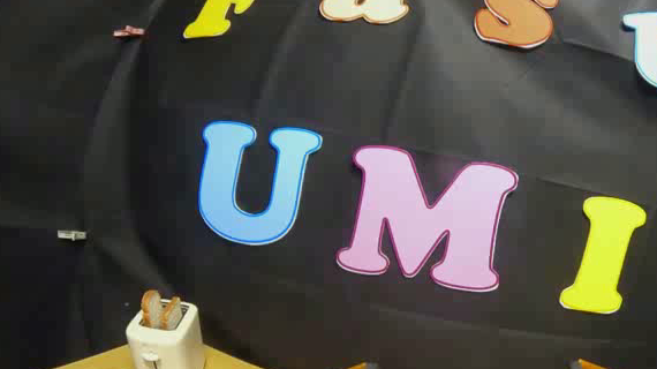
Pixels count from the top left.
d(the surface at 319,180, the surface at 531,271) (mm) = 519
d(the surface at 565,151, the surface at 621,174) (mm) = 153
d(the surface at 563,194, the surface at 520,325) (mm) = 352
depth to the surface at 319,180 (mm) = 849
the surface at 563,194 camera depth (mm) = 690
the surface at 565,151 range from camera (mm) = 696
